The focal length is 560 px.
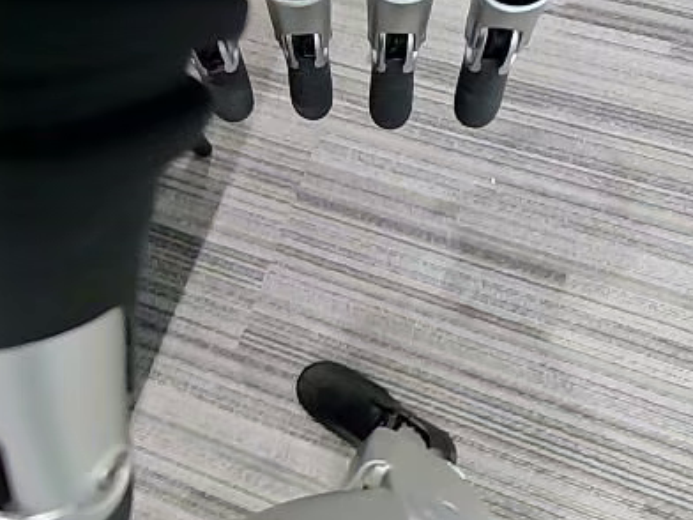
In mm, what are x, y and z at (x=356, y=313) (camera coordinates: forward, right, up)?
(610, 11, -59)

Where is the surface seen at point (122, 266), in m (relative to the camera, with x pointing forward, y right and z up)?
(0.068, -0.027, -0.001)

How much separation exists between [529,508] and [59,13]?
603 millimetres

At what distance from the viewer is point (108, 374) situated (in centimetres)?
7.3

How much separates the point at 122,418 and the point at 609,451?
0.578 metres

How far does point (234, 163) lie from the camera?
0.667 m

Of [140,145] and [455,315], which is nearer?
[140,145]

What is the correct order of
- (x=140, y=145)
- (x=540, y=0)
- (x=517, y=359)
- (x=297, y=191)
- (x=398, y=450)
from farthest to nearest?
(x=297, y=191) → (x=517, y=359) → (x=398, y=450) → (x=540, y=0) → (x=140, y=145)

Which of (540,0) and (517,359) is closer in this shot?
(540,0)

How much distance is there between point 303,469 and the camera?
0.584 metres

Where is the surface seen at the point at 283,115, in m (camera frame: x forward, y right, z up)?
(0.674, -0.076, 0.176)

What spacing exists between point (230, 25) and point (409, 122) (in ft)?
1.964

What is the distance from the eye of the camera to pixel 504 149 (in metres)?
0.631

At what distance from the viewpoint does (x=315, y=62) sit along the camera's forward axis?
17.5 cm

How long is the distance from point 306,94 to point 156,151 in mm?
136

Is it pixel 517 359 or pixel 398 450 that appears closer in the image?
pixel 398 450

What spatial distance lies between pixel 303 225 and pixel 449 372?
0.753ft

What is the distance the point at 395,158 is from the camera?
0.645m

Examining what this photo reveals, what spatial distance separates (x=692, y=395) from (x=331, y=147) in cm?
45.8

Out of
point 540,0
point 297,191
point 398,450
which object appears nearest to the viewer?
point 540,0

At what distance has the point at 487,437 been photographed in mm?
568

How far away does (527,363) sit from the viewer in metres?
0.578

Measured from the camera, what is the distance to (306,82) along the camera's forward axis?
0.607ft
